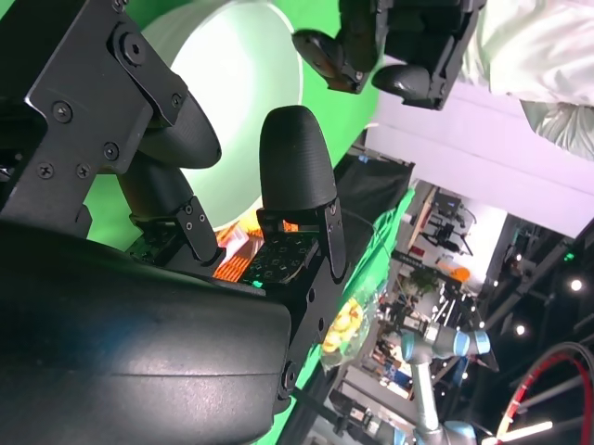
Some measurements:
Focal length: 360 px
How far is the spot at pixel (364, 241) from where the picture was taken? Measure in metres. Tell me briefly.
The z-distance from the camera to the spot at pixel (364, 241) is 1.11 metres.
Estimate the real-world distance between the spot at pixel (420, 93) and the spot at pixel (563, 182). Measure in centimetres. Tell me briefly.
Between the spot at pixel (420, 93) and the spot at pixel (563, 182), the distance is 265 centimetres.
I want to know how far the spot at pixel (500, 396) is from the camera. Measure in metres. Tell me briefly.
The spot at pixel (500, 396) appears at a camera distance of 4.85 metres.
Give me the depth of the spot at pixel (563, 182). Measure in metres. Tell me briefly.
The estimated depth of the spot at pixel (563, 182) from the camera is 2.32 metres.
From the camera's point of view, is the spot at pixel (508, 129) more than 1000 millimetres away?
Yep
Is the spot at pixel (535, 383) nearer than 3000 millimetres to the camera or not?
Nope
